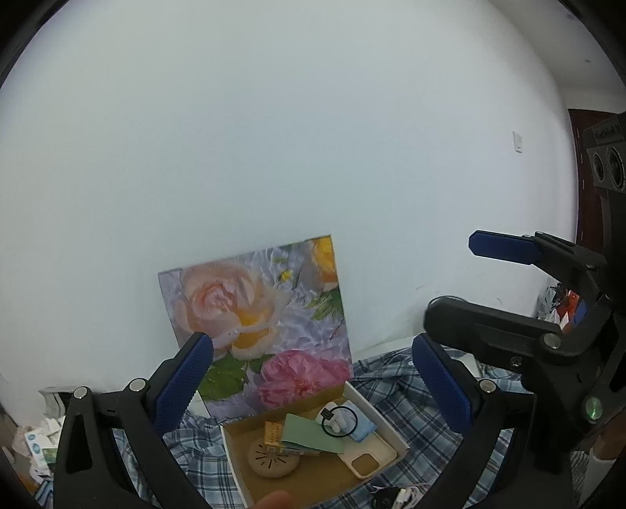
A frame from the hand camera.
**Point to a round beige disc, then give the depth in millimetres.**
x=270, y=458, 270 millimeters

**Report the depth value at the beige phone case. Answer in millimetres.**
Roughly 267 millimeters from the viewpoint.

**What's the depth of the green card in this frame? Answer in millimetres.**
It's about 298 millimeters away.

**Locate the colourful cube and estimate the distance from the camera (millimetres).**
There isn't a colourful cube in this view.

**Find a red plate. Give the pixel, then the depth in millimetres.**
No red plate in view, so I can't say.

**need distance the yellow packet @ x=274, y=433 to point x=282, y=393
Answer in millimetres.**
100 millimeters or so.

